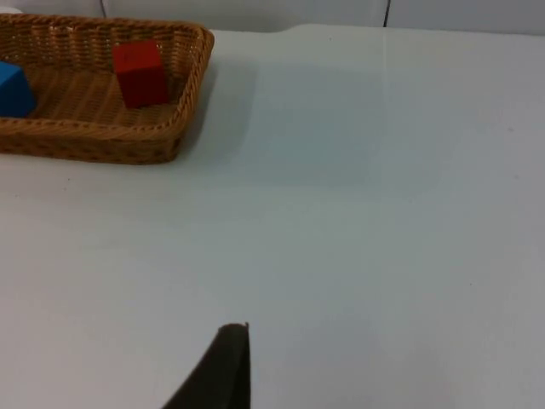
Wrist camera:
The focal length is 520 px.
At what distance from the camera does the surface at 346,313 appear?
roughly 17.0 in

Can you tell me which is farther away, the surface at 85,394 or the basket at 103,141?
the basket at 103,141

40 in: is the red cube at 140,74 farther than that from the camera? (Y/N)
N

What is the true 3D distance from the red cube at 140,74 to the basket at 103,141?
roughly 4.1 in

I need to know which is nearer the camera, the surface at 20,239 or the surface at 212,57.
the surface at 20,239

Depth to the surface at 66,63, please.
roughly 24.8 in

